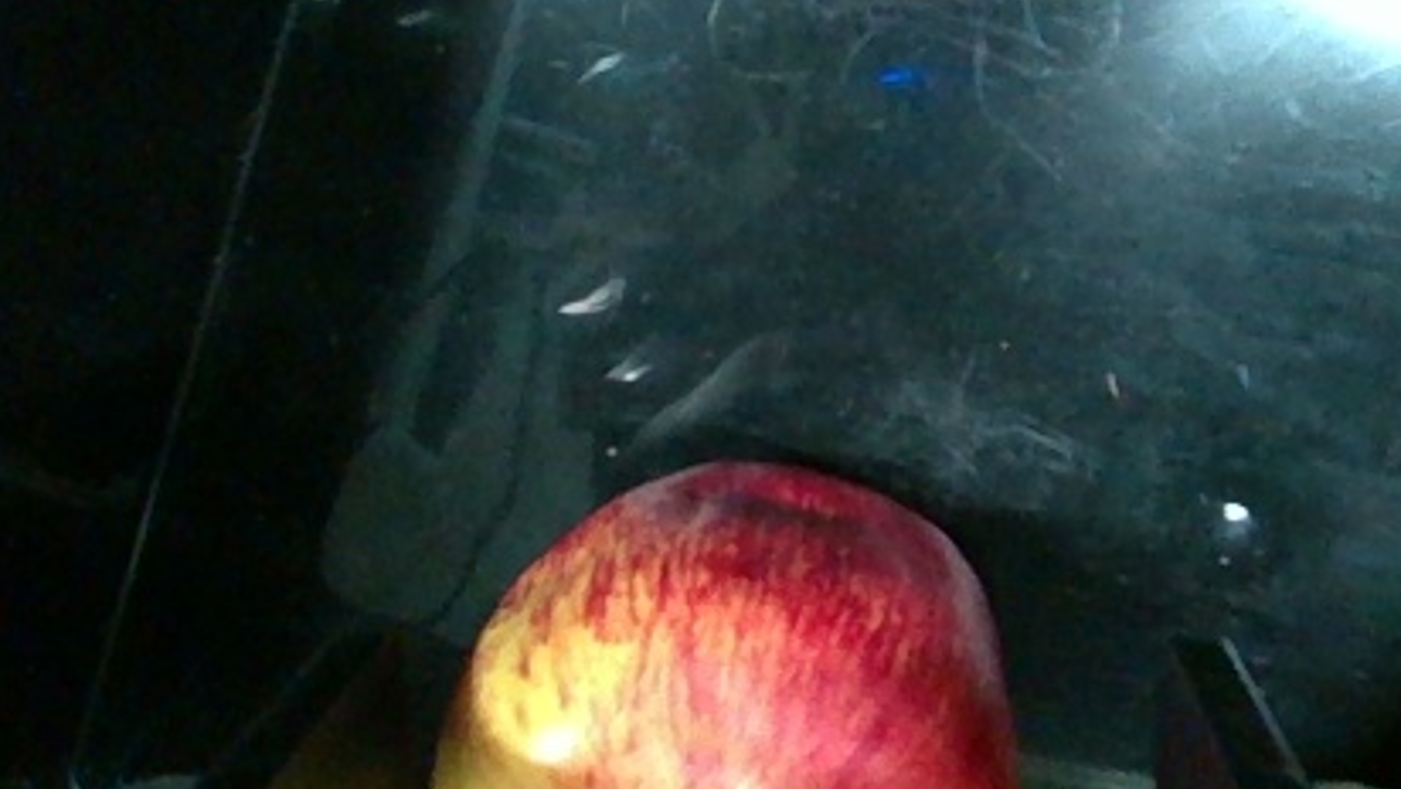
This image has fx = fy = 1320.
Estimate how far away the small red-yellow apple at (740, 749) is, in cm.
13.5
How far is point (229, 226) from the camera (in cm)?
19.0
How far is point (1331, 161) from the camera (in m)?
0.178
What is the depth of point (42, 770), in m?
0.195
